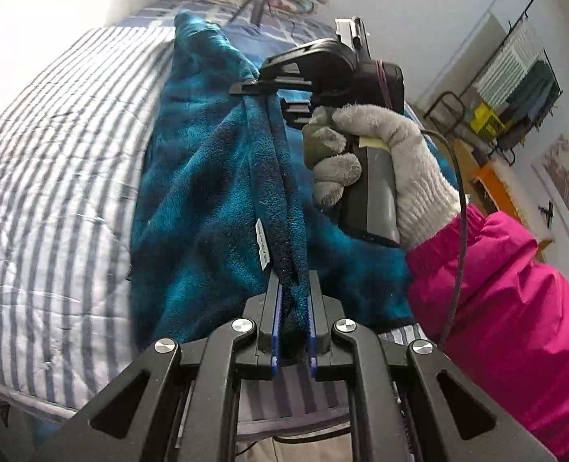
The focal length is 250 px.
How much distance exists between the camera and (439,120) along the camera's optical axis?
2.023m

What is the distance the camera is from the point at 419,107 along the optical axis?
209.3 centimetres

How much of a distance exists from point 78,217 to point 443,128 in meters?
2.633

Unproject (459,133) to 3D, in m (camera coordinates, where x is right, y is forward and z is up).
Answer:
(1.744, 1.897, 0.944)

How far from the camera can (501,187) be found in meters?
1.332

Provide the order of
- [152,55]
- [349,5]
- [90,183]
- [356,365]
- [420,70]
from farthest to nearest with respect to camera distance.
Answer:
1. [420,70]
2. [349,5]
3. [152,55]
4. [90,183]
5. [356,365]

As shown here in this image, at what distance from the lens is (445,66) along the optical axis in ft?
5.437

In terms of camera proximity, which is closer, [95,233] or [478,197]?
[95,233]

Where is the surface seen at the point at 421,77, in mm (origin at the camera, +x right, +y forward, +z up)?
(1326, 1804, 1463)

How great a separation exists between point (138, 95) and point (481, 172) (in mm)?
2183

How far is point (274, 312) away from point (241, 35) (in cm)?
65.4

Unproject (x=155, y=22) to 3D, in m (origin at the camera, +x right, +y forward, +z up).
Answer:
(-0.415, 0.495, 0.641)

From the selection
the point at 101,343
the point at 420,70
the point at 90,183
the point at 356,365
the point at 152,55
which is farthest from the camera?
the point at 420,70

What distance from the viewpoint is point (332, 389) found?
0.190 metres

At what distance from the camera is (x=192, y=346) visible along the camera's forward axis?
74 millimetres

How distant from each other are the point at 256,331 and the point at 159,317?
0.112m

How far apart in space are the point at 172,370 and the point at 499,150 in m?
3.336

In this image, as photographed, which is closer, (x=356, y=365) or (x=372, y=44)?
(x=356, y=365)

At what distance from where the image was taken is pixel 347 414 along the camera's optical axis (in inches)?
7.11

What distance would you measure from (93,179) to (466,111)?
2.633 metres

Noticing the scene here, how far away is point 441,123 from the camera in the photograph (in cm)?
198.5

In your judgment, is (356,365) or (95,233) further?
(95,233)

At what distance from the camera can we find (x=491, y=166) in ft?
4.623
